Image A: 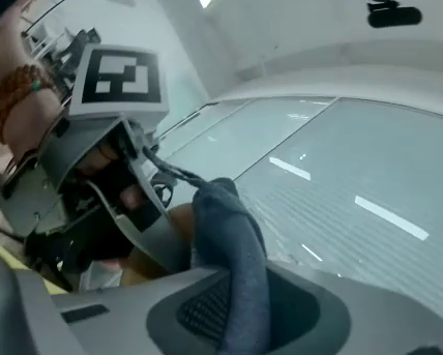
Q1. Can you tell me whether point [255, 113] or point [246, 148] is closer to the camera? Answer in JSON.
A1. {"estimate": "point [246, 148]"}

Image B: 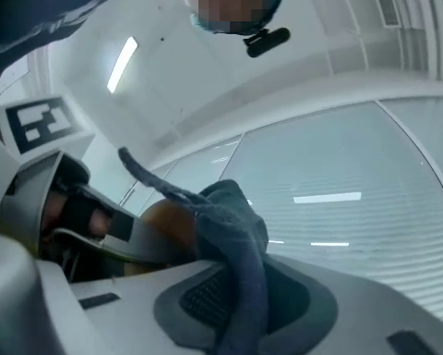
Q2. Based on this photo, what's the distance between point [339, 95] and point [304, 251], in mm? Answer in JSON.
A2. {"estimate_mm": 1197}

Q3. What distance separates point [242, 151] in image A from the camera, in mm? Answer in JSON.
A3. {"estimate_mm": 932}

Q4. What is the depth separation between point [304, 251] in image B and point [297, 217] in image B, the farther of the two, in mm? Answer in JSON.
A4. {"estimate_mm": 89}

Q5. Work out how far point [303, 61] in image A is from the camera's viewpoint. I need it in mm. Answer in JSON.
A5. {"estimate_mm": 1806}

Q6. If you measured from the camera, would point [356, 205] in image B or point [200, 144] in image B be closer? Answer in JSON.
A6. {"estimate": "point [356, 205] in image B"}

